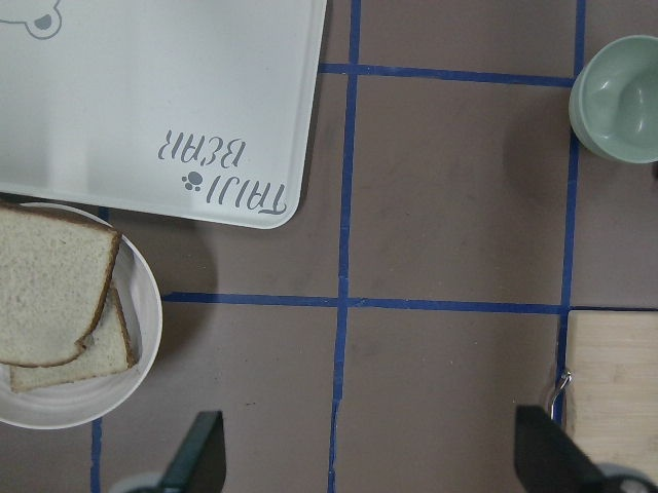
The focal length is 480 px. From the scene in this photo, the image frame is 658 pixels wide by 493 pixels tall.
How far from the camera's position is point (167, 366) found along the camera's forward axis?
1.577 feet

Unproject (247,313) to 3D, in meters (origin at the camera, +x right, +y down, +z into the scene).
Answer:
(-0.085, 0.068, 0.484)

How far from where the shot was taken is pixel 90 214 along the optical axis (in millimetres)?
473

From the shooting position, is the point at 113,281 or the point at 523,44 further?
the point at 523,44

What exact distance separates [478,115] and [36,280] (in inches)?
17.33

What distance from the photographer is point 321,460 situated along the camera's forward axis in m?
0.494

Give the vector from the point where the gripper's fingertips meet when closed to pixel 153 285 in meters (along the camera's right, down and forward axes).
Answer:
(-0.173, -0.023, 0.274)

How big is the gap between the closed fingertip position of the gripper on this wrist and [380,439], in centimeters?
36.7

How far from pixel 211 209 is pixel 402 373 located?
0.257m

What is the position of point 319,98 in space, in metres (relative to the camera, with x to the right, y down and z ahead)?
(-0.012, -0.149, 0.480)

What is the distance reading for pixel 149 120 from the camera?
1.543 ft

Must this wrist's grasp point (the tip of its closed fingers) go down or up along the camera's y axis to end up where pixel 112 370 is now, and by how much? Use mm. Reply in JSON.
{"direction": "down", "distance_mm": 56}

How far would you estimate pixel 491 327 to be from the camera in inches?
19.58

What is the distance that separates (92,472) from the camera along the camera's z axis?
0.479 meters

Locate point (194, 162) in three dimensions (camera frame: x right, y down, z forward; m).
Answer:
(-0.135, -0.083, 0.474)

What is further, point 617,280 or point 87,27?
point 617,280

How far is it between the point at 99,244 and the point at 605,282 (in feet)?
1.625

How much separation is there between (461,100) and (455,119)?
0.067ft

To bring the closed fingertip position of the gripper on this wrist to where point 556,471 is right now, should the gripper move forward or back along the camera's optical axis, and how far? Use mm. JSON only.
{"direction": "back", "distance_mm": 42}

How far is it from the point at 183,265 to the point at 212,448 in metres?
0.368

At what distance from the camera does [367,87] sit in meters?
0.482

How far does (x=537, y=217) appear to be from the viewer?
495 mm

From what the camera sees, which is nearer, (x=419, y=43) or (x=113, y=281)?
(x=113, y=281)

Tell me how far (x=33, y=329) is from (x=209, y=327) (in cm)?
15.2

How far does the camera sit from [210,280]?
48.1cm
